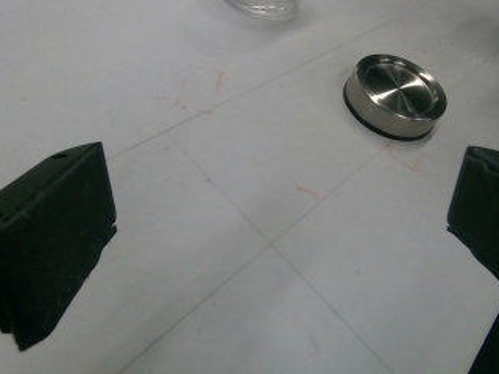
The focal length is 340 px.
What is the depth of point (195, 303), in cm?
15.3
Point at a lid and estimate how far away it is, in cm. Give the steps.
Location: (396, 94)
Edge pixels: (354, 71), (434, 122)
Size in pixels = sqrt((434 - 354)**2 + (122 - 71)**2) = 95 px
Physical size ~ 6.7 cm
Distance from the camera = focal length * physical size / size in pixels = 340 * 6.7 / 95 = 24.0 cm
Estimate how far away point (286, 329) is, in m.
0.15
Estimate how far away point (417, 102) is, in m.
0.24
